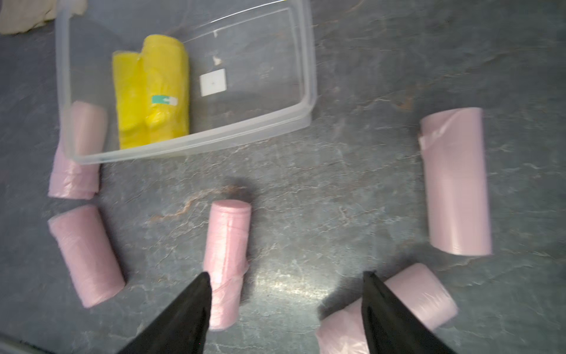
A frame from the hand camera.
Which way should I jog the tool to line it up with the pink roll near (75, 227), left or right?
Left.
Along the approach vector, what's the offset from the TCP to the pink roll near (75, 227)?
16.4 cm.
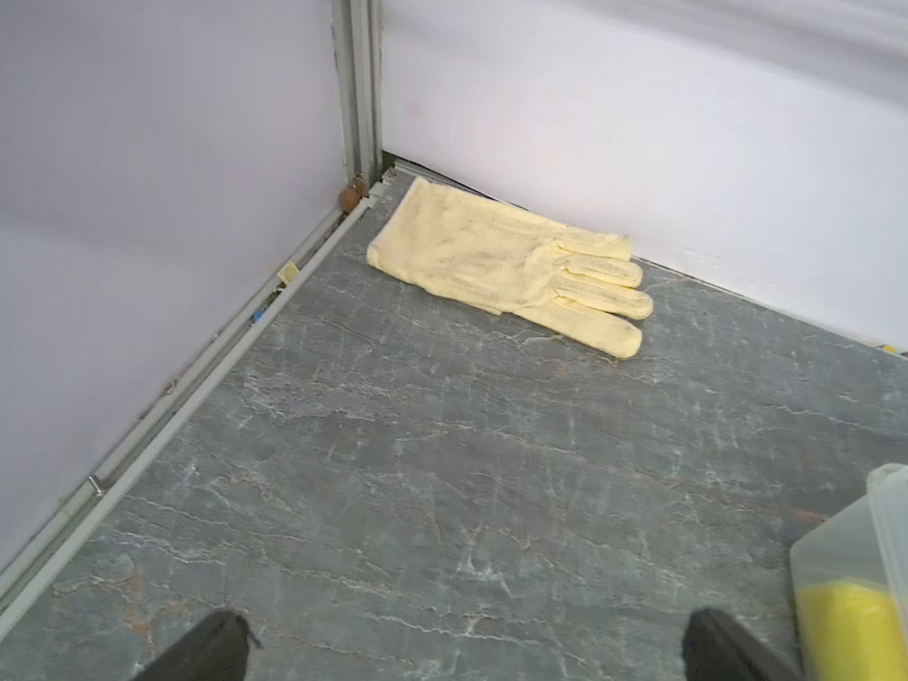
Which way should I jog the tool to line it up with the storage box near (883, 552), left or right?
Right.
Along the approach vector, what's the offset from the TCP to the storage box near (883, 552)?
9.9 cm.
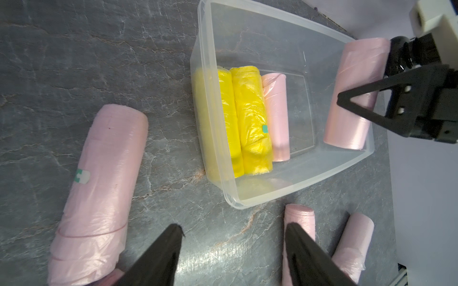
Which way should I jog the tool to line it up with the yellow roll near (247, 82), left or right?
Right.
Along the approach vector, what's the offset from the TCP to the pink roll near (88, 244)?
1.7 cm.
